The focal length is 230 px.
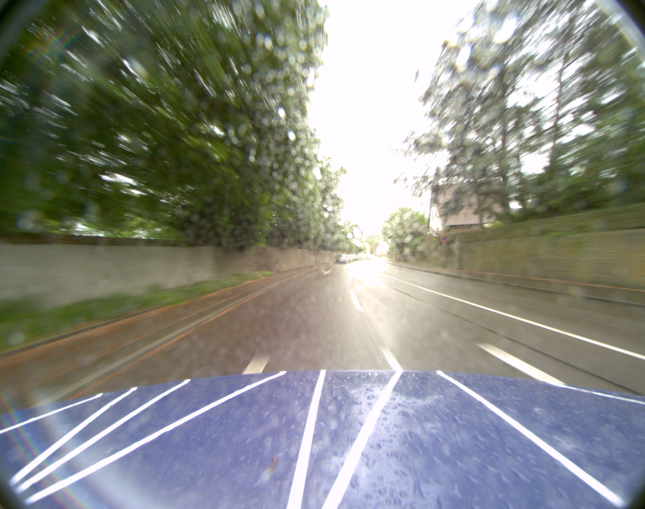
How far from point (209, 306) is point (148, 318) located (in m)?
1.66

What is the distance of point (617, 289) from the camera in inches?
308

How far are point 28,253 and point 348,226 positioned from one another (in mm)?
65381

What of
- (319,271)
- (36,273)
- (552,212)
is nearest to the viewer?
(36,273)

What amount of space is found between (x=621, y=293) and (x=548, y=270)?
272 cm

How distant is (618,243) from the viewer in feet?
25.5

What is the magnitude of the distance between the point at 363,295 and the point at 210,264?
8.27 meters

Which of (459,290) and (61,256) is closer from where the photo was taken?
(61,256)

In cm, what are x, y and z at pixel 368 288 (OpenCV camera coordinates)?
(212, 147, 1066)

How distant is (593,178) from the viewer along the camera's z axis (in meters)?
8.74

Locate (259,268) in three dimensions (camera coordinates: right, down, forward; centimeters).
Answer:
(-495, 89, 1758)

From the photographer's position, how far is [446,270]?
671 inches

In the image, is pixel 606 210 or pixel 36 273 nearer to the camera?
pixel 36 273

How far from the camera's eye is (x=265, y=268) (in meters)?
18.3

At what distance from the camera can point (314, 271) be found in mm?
22465

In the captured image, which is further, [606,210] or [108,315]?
[606,210]

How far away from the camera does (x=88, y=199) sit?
6974 millimetres

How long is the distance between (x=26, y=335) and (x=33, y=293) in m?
2.65

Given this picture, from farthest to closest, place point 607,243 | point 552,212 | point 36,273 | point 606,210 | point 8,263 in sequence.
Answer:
point 552,212 → point 606,210 → point 607,243 → point 36,273 → point 8,263

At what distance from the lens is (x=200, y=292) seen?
8918 mm

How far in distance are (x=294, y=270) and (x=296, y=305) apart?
51.3ft

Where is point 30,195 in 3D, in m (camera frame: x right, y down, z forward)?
(-5.99, -1.26, 4.63)

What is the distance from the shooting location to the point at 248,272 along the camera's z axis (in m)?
15.9
